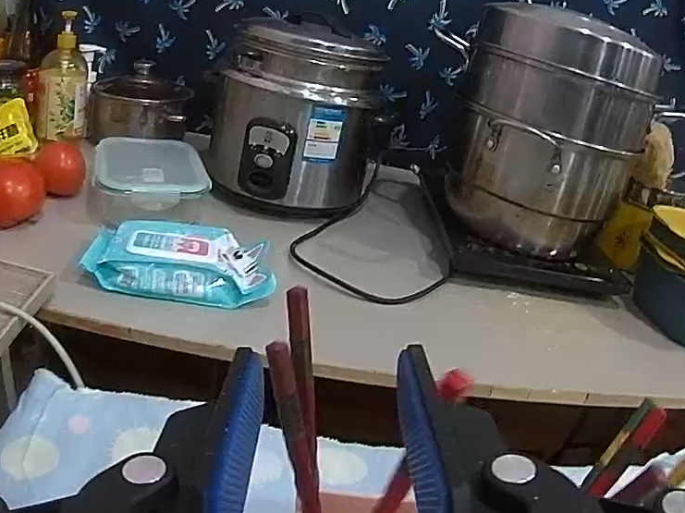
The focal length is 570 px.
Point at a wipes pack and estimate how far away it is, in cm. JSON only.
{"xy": [179, 261], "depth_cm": 55.9}
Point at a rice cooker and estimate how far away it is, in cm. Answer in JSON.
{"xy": [295, 117], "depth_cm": 74.0}
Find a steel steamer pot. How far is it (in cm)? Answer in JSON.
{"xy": [558, 131], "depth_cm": 66.3}
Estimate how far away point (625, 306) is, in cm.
75.9
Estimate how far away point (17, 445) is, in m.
0.351
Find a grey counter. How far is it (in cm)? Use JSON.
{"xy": [512, 325], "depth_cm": 65.0}
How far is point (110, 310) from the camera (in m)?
0.525
